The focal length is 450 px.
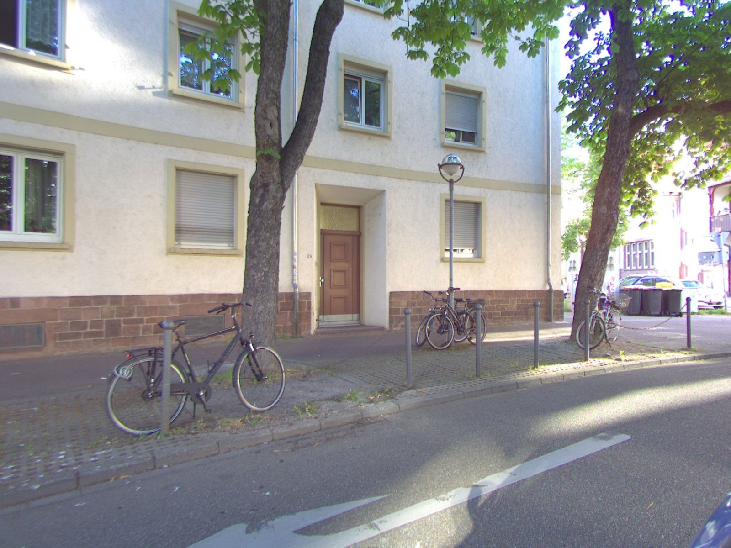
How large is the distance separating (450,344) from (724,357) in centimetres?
506

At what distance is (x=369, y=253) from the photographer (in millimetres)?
11752

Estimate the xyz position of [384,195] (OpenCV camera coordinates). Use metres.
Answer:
(0.48, -1.93, 11.48)

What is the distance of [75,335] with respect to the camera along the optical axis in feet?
26.3

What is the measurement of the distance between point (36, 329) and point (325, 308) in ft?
19.1

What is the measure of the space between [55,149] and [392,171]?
6.99m

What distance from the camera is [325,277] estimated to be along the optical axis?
11.5m

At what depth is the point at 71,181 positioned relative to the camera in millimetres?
8036

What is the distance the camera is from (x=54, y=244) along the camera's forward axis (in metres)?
7.84

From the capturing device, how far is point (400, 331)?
10.8 m

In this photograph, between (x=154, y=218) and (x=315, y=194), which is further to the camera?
(x=315, y=194)

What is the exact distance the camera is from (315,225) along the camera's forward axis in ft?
34.8

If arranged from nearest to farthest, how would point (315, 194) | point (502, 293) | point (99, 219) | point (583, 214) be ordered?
point (99, 219), point (315, 194), point (502, 293), point (583, 214)

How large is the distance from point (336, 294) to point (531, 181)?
6639 mm

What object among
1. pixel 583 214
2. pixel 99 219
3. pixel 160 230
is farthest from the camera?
pixel 583 214

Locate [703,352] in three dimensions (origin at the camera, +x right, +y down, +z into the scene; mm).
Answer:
(6420, 1433, 8418)

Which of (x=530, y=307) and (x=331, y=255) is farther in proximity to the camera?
(x=530, y=307)

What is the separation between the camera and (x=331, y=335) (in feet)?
33.7

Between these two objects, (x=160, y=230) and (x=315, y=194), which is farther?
(x=315, y=194)

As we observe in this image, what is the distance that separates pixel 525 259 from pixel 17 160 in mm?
11878

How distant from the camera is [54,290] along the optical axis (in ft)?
25.9

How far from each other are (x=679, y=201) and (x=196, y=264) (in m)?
43.6

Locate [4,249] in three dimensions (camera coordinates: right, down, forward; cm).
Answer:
(-581, -38, 749)
